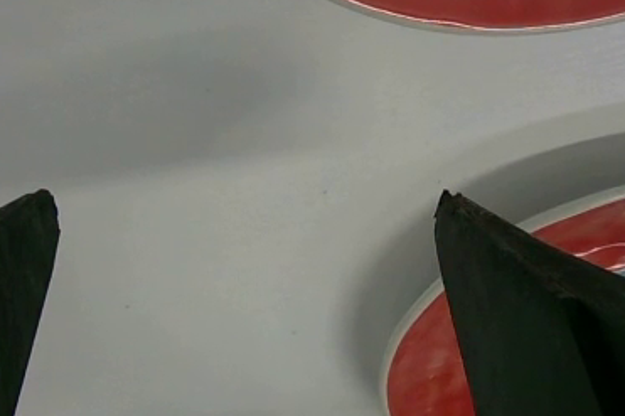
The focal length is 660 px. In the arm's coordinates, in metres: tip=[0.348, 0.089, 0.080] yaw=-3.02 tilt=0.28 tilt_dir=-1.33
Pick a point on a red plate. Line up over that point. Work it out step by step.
Red plate: pixel (602, 228)
Spot straight below the gripper: (258, 57)
Error right in the picture ≈ 0.121 m
Error up in the picture ≈ -0.062 m
Picture right, in the arm's axes = (cos(yaw), sin(yaw)) = (cos(-3.02), sin(-3.02)) = (-0.993, -0.121)
Picture up, in the arm's axes = (-sin(yaw), cos(yaw)) = (0.121, -0.993)
Move = error right · picture right + error up · picture up = 0.121 · (-0.993, -0.121) + (-0.062) · (0.121, -0.993) = (-0.128, 0.047) m
Target = tip + move = (0.348, 0.089) + (-0.128, 0.047) = (0.220, 0.136) m
Length of the move = √((-0.128)² + 0.047²) = 0.136 m
Lined up before moving (within 0.02 m)? 0.136 ≥ 0.02, so no
